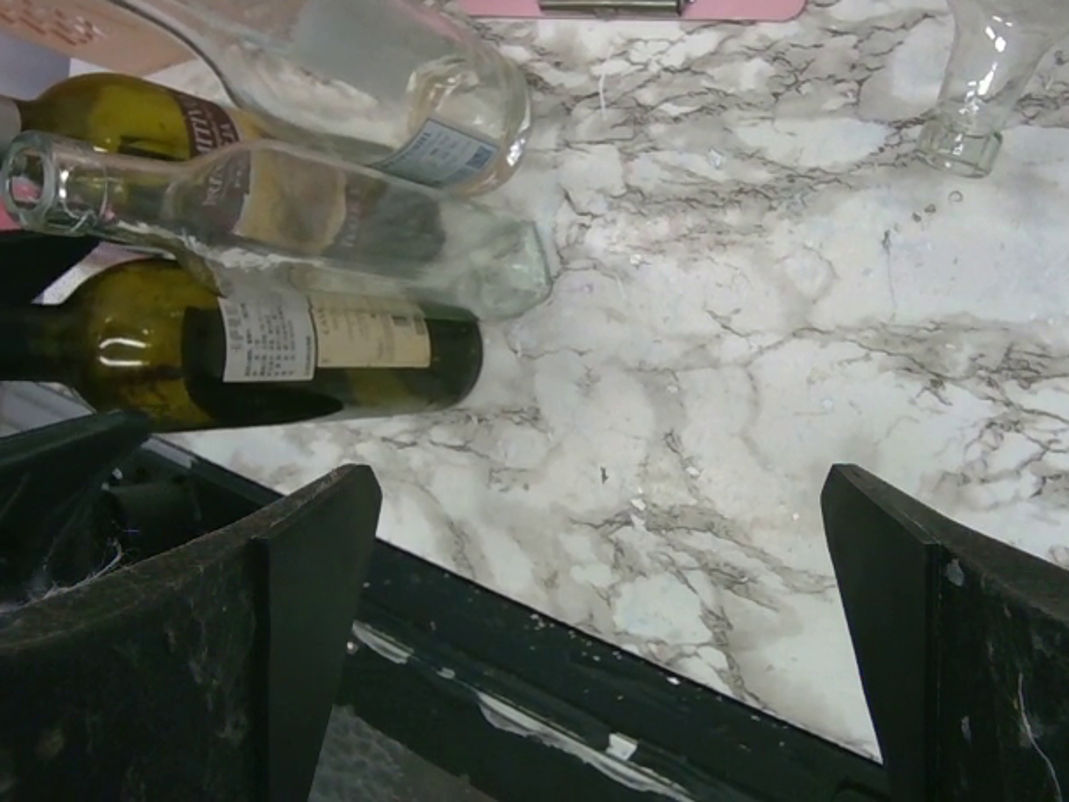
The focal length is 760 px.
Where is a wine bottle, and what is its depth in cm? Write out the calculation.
Position in the image: (348, 230)
Edge pixels: (271, 278), (286, 144)
Size in pixels = sqrt((286 - 271)^2 + (278 - 144)^2) = 135 px
True size: about 5.8 cm
Distance from the camera = focal length * true size / size in pixels = 760 * 5.8 / 135 = 32.7 cm
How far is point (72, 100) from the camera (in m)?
0.299
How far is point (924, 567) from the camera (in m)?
0.099
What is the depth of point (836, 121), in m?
0.373
